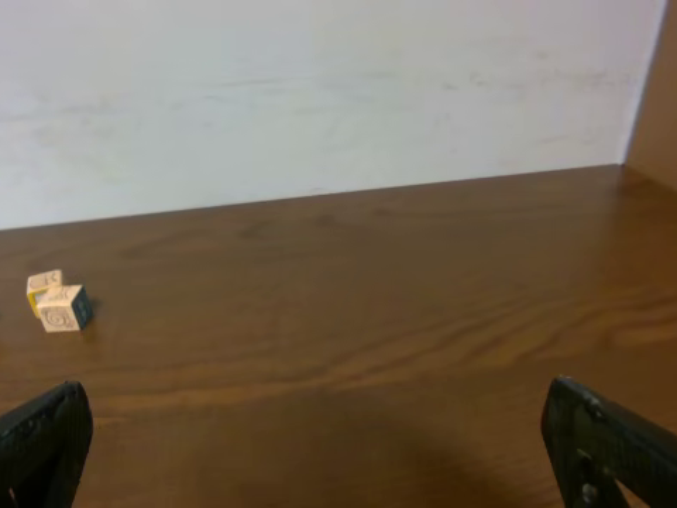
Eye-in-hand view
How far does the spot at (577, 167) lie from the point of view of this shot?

688 millimetres

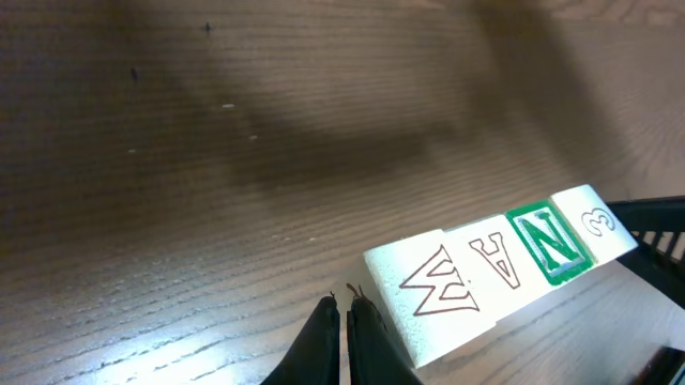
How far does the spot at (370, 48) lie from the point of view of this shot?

202 millimetres

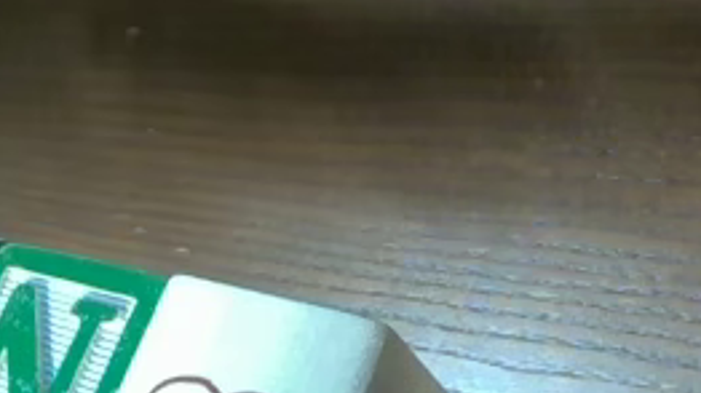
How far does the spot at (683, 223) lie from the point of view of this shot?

176 millimetres

